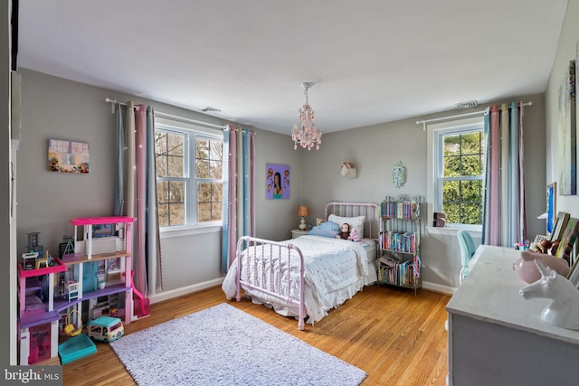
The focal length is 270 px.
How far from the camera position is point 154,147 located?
3102mm

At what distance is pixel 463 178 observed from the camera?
11.5ft

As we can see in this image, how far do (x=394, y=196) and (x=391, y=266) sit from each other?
100cm

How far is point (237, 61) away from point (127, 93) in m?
1.56

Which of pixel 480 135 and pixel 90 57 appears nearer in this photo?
pixel 90 57

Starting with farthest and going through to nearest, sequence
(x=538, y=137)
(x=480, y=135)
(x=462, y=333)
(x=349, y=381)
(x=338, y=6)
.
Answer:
(x=480, y=135) → (x=538, y=137) → (x=349, y=381) → (x=338, y=6) → (x=462, y=333)

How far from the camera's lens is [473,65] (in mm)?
2252

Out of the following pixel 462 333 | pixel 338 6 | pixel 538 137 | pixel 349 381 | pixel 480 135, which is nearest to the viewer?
pixel 462 333

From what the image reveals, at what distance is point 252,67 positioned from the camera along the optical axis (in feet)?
7.54

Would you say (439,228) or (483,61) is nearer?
(483,61)

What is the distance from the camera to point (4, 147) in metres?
0.53

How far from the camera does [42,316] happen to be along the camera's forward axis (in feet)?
6.79

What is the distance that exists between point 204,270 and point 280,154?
7.50 ft

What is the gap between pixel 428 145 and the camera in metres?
3.64

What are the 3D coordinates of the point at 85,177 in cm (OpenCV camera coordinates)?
(-206, -16, 272)

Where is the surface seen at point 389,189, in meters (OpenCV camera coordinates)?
(1.50, -0.05, 4.03)

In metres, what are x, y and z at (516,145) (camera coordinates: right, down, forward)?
(2.45, -0.52, 2.91)

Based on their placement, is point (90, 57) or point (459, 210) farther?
point (459, 210)

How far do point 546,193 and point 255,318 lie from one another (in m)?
3.25

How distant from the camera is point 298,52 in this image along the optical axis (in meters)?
2.05

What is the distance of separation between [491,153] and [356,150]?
71.3 inches

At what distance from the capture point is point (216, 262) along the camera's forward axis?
152 inches

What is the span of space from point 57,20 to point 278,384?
2790 mm
